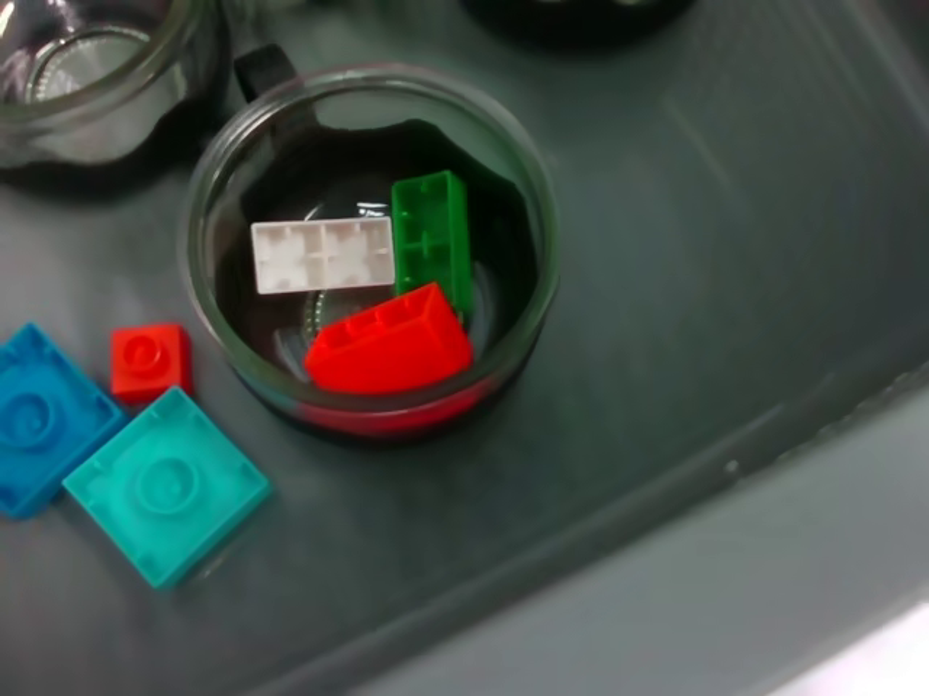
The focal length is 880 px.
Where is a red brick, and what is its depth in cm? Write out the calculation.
Position in the image: (150, 363)
Edges: (148, 326), (153, 399)
Span in pixels = √((153 − 148)² + (399 − 326)²) = 73 px
True span ≈ 1.7 cm
Distance from the camera = focal length × true span ÷ span in pixels = 880 × 1.7 ÷ 73 = 20.5 cm
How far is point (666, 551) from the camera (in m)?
0.206
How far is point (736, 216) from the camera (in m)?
0.225
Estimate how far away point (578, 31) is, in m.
0.223
